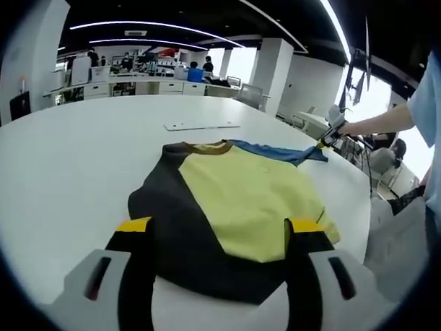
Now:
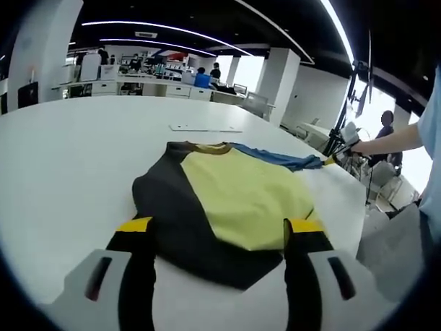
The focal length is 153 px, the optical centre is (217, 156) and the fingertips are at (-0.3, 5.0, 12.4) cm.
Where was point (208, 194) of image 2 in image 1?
[212, 201]
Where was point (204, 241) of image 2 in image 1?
[211, 256]
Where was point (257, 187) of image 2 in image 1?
[263, 189]
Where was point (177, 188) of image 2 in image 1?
[176, 197]
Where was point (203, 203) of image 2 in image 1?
[207, 213]
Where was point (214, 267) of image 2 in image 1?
[224, 285]
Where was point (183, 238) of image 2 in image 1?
[189, 257]
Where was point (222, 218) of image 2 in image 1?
[229, 229]
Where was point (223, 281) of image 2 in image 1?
[232, 297]
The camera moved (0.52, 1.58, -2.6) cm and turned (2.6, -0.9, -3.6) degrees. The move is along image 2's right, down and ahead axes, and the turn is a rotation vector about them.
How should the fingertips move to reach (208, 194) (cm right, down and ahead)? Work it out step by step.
Same point in image 1: (212, 201)
Lens distortion: too large to triangulate
Depth by eye ~ 24.6 cm
Right of the camera = (x - centre x) * depth / focal length = (208 - 217) * 24.6 / 153 = -1.4 cm
Down from the camera = (y - centre y) * depth / focal length = (194 - 156) * 24.6 / 153 = 6.1 cm
Offset = (right, down, depth) - fingertips = (-1.4, 6.1, 24.6) - (-0.3, 5.0, 12.4) = (-1.1, 1.1, 12.2) cm
Between the fingers? no
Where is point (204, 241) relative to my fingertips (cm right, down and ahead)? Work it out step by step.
Same point in image 1: (211, 256)
Lens distortion: too large to triangulate
Depth by eye ~ 16.2 cm
Right of the camera ~ -1.6 cm
Down from the camera ~ 10.1 cm
Offset = (right, down, depth) - fingertips = (-1.6, 10.1, 16.2) - (-0.3, 5.0, 12.4) = (-1.3, 5.1, 3.8) cm
Between the fingers? no
